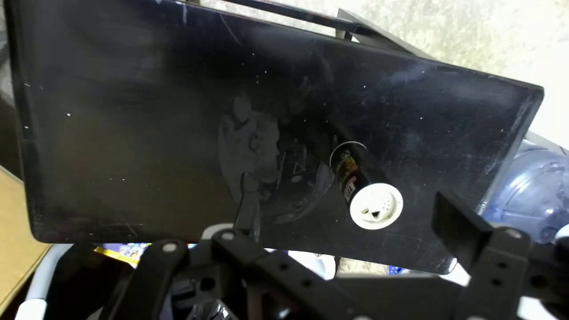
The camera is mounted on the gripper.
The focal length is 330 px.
<question>How far does the black table at (134, 133) lie from the point of view of this shot in meters?</question>
<answer>0.284 meters</answer>
<question>Need the farther of pixel (299, 234) and pixel (221, 102) from the camera.</question>
<answer>pixel (299, 234)</answer>
<question>How far away from the viewer does the black container at (358, 173) sit in meters?</question>
<answer>0.259 meters</answer>
<question>I want to know how far pixel (206, 134) is from the camera. [meters]</question>
<answer>0.294 meters</answer>
<question>Estimate how far from the lens pixel (556, 96) is. [meters]</question>
<answer>1.086 meters</answer>
